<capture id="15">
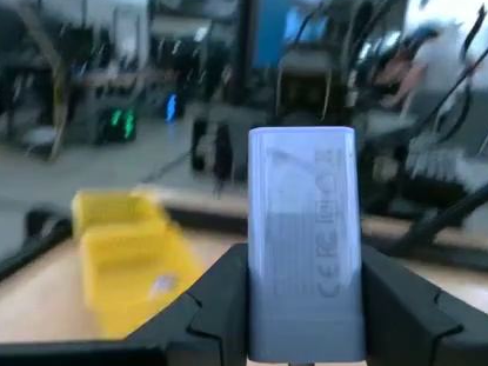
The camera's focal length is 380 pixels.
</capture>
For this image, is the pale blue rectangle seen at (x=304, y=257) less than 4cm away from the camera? No
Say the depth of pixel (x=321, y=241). Maybe 8.8cm.
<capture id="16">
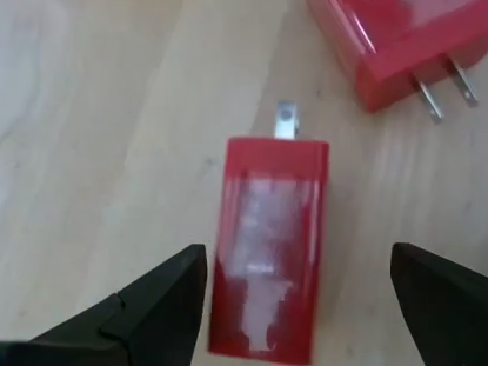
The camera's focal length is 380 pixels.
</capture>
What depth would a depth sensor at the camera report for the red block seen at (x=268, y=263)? It's about 10.0cm away.
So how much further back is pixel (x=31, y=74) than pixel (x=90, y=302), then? Estimated 2.6cm.
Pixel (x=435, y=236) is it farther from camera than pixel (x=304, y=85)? No
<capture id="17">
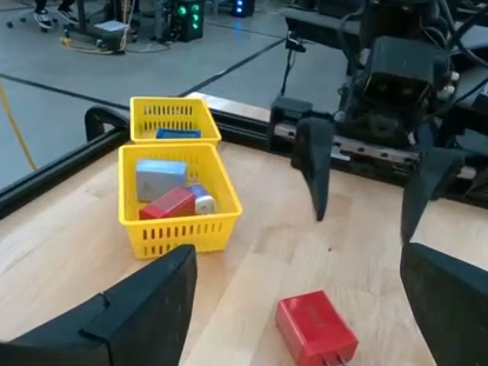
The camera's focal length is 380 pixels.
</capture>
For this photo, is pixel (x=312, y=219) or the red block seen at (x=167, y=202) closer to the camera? The red block seen at (x=167, y=202), by the look of it.
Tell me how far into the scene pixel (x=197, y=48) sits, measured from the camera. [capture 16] It's roughly 15.9cm from the lens.
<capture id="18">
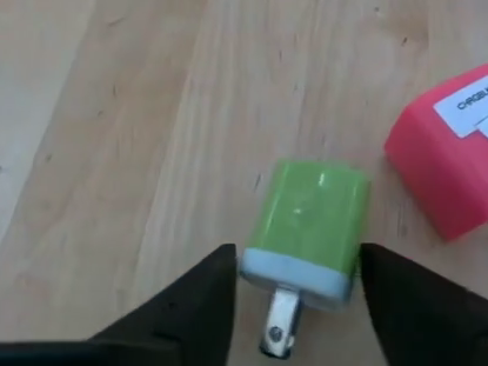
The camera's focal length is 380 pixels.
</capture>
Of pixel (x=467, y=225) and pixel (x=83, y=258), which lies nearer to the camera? That's pixel (x=467, y=225).
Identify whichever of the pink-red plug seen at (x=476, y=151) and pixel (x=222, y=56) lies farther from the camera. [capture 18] The more distant is pixel (x=222, y=56).
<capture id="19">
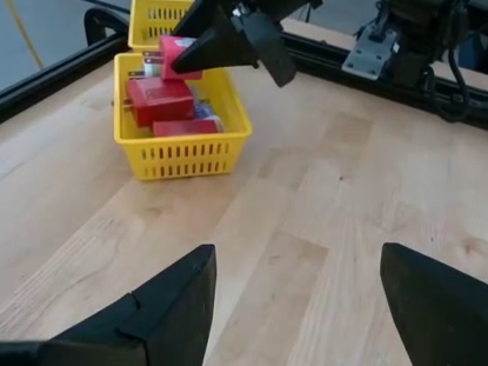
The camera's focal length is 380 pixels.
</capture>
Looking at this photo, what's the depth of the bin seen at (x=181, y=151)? Approximately 32.1cm.
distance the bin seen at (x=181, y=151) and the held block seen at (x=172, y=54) About 9.5cm.
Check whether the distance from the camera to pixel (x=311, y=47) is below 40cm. No
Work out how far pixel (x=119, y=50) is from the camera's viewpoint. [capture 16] 16.6cm from the camera.
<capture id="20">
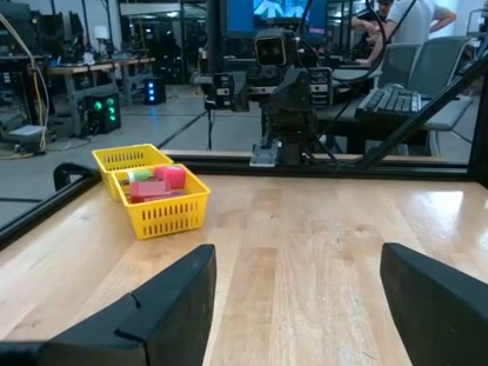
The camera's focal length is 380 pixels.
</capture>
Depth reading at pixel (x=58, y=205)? 61.5cm.
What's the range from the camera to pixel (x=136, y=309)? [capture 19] 6.8cm.
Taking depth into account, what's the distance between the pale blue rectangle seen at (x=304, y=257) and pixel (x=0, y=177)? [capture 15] It's about 394.2cm.
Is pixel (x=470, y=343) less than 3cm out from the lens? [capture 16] No
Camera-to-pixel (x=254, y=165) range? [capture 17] 56.4cm or so.
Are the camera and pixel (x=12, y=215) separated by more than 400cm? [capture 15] No
